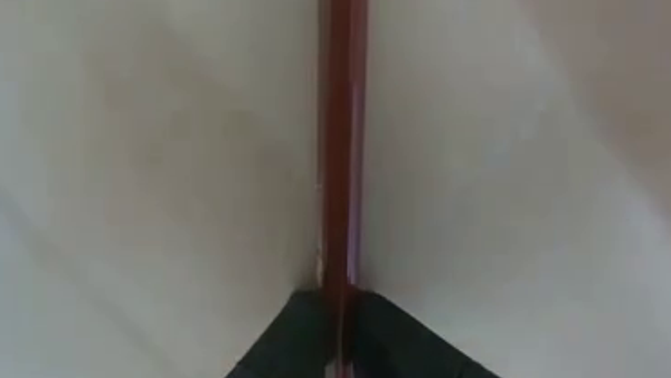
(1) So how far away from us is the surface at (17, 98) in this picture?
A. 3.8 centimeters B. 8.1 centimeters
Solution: B
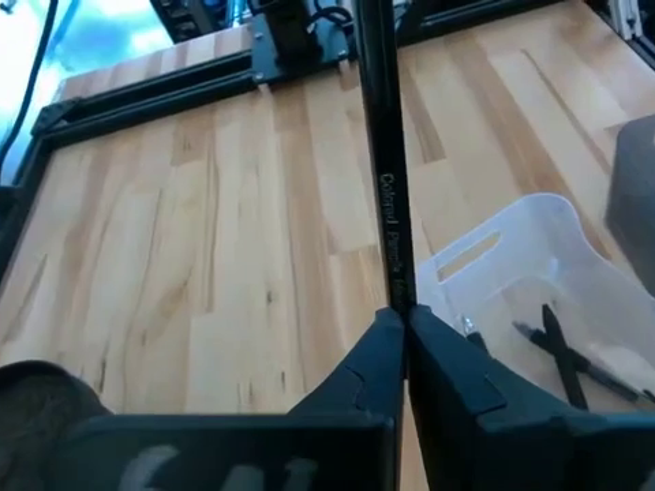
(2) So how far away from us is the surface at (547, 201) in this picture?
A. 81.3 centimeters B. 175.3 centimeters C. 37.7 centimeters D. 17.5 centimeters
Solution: C
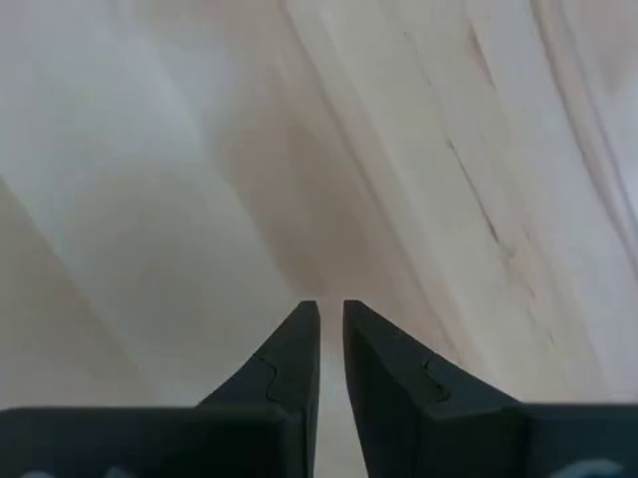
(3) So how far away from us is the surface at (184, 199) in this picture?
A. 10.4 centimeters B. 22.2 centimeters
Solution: A
